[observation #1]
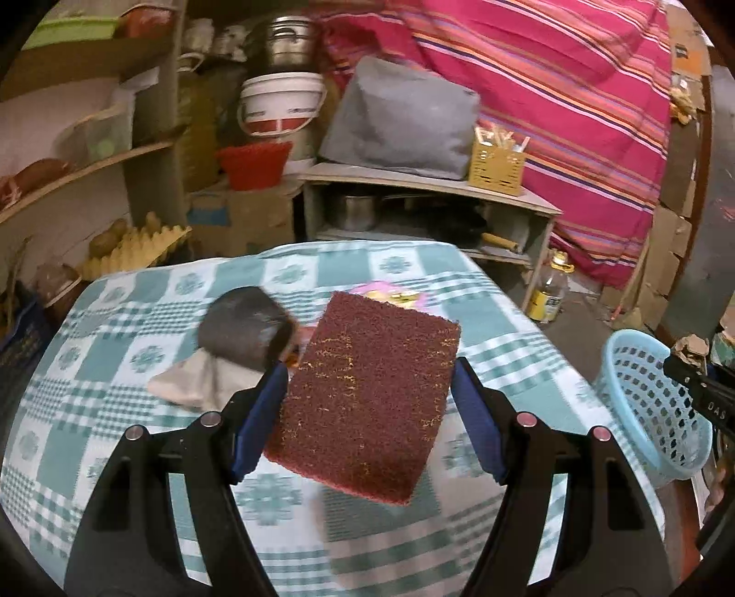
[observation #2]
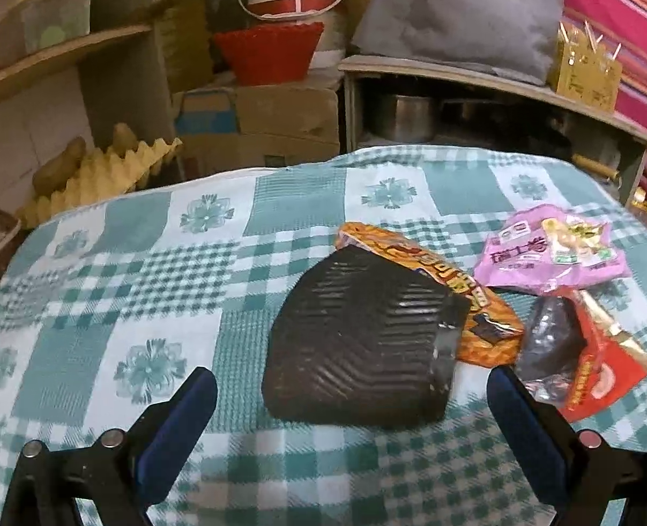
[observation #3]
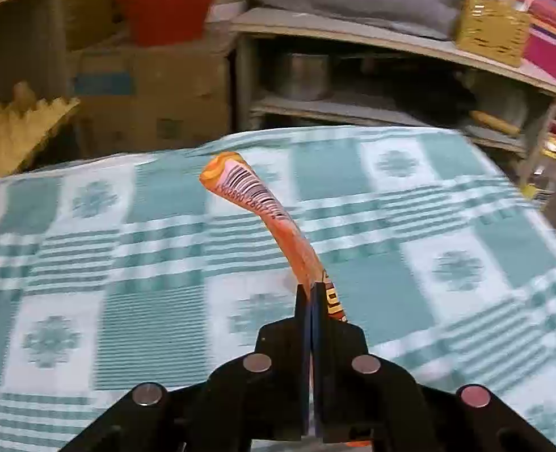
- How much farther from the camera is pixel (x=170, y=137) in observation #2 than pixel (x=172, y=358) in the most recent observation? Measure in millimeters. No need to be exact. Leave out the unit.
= 402
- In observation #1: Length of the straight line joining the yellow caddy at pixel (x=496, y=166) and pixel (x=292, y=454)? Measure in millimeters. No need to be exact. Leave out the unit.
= 817
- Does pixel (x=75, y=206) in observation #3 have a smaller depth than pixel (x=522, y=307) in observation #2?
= Nope.
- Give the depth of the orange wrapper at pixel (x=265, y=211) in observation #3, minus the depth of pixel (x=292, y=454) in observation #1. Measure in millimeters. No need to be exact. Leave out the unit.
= 47
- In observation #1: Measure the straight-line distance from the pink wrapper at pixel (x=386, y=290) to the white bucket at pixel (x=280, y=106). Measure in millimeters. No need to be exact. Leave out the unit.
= 805
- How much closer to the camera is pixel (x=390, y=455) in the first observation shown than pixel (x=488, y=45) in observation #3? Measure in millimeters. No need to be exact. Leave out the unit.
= 489
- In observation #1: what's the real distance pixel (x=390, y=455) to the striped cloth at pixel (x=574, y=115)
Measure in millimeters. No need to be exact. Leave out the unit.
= 1360
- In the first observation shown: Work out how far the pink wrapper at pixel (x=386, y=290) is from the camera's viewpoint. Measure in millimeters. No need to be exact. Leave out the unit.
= 323
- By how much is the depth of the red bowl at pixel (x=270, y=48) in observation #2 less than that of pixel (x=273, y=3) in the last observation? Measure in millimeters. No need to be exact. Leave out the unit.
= 208
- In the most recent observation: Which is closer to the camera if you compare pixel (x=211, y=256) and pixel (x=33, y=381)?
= pixel (x=33, y=381)
